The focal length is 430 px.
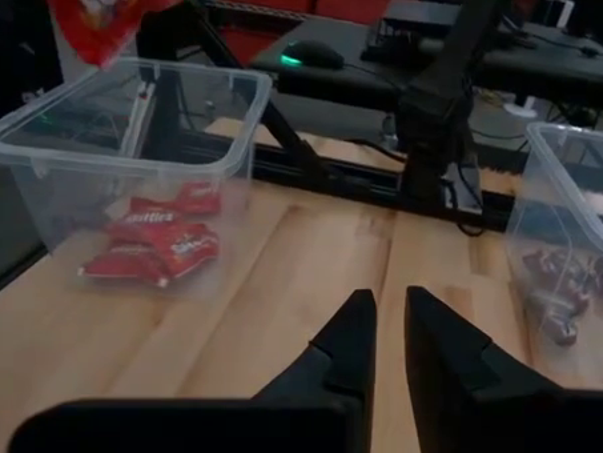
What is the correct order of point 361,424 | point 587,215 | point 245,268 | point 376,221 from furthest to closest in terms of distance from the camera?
point 376,221 > point 245,268 > point 587,215 > point 361,424

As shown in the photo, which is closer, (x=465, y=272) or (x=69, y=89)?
(x=69, y=89)

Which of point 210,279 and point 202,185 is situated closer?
point 202,185

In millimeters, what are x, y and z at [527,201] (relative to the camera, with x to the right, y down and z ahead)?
(249, -27, 456)

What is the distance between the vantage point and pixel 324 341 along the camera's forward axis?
74 mm

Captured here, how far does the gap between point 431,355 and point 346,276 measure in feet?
1.27

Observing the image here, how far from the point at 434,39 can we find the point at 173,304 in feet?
2.45

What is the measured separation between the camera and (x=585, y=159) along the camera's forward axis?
0.47m

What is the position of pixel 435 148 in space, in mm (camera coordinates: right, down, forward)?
(165, -95, 517)

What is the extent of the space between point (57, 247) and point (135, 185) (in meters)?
0.11

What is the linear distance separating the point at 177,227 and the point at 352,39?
0.89 meters

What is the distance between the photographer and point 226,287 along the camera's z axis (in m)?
0.43

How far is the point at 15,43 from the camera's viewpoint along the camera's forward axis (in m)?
0.61

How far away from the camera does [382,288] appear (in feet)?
1.46

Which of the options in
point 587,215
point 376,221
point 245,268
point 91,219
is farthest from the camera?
point 376,221

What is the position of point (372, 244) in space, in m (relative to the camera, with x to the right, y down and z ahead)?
(0.084, 0.021, 0.507)

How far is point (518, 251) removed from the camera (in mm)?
472

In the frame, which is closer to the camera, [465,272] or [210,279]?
[210,279]

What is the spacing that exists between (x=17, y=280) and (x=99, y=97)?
0.656ft

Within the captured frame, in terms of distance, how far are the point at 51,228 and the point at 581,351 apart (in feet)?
1.51

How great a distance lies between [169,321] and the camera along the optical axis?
1.287 feet

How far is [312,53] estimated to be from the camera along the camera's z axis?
2.824 feet

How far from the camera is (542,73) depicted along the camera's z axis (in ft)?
2.45
